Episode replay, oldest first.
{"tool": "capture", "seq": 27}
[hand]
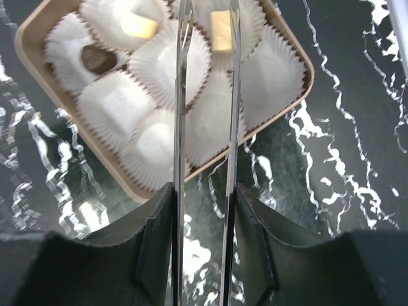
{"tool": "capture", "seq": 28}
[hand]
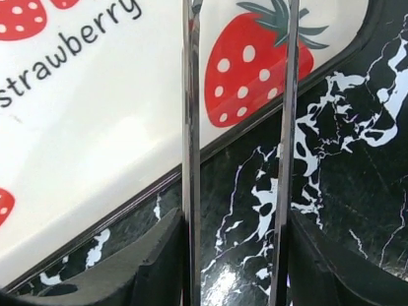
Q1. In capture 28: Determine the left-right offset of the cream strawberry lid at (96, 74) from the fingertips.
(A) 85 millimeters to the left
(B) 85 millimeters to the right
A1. (A)

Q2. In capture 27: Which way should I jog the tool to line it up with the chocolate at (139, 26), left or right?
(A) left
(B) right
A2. (A)

